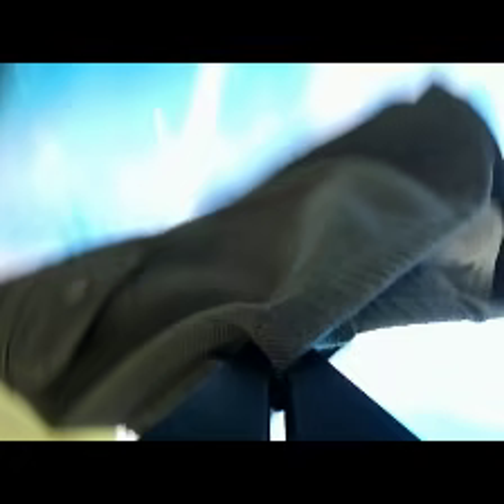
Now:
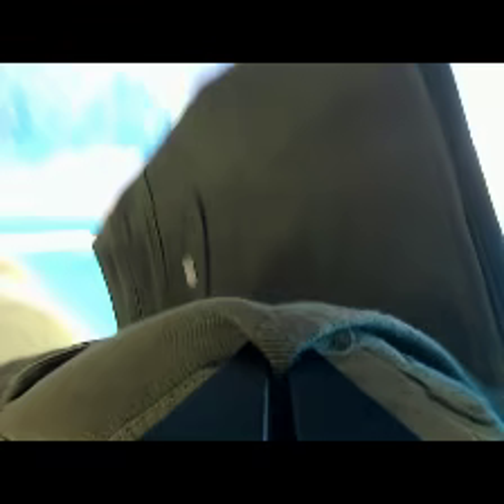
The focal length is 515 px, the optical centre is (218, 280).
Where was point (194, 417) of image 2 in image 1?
on the gripper
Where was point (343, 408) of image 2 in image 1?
on the gripper
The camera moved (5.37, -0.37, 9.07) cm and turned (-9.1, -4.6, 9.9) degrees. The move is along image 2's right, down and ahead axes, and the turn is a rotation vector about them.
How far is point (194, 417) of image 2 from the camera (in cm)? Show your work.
In image 1: it moves with the camera, so can't triangulate
Estimated depth ≈ 10.5 cm
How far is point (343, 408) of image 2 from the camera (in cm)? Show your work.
In image 1: it moves with the camera, so can't triangulate
Estimated depth ≈ 11.2 cm
